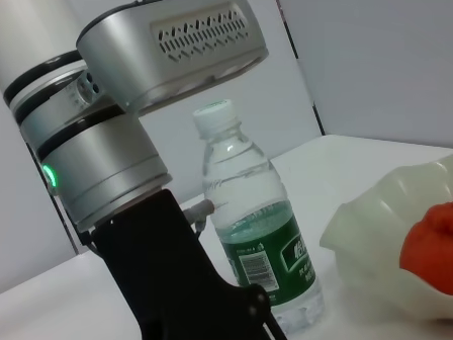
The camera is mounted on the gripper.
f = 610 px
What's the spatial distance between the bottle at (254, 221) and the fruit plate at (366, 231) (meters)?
0.103 meters.
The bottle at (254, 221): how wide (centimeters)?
5.8 centimeters.
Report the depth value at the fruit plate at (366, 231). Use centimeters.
48.6 centimeters.
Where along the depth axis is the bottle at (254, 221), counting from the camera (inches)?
17.3 inches.
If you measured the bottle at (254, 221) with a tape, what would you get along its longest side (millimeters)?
179 millimeters.
